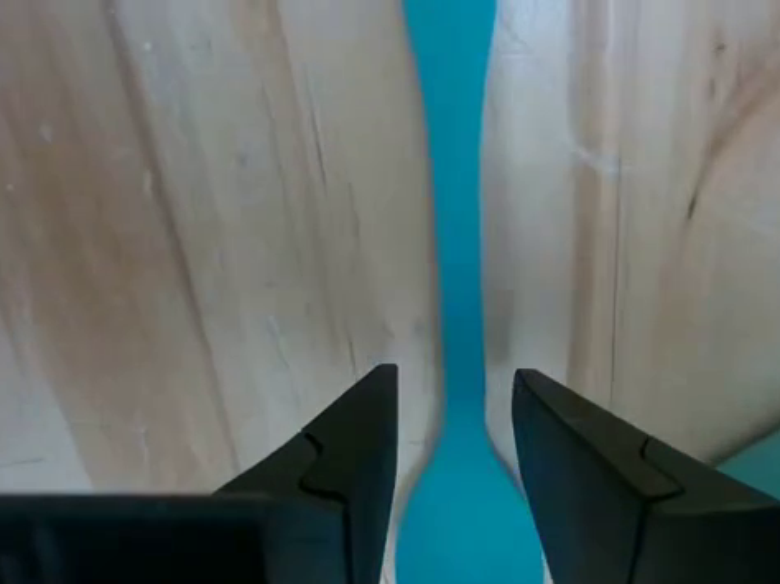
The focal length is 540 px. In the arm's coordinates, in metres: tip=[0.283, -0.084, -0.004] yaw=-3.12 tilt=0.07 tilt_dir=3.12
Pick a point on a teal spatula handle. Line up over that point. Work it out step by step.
Teal spatula handle: at (451, 247)
Spot straight below the gripper: (453, 367)
Gap right in the image ≈ -0.001 m
Gap up in the image ≈ 0.028 m
Image right, in the arm's axes = (cos(yaw), sin(yaw)) = (cos(-3.12), sin(-3.12)) = (-1.000, -0.022)
Image up, in the arm's axes = (-sin(yaw), cos(yaw)) = (0.022, -1.000)
Move = gap right × image right + gap up × image up = -0.001 × (-1.000, -0.022) + 0.028 × (0.022, -1.000) = (0.002, -0.028) m
New position = tip + move = (0.283, -0.084) + (0.002, -0.028) = (0.285, -0.112) m
Length of the move = √(0.002² + (-0.028)²) = 0.028 m
Lined up to begin with (within 0.02 m)? 0.028 ≥ 0.02, so no
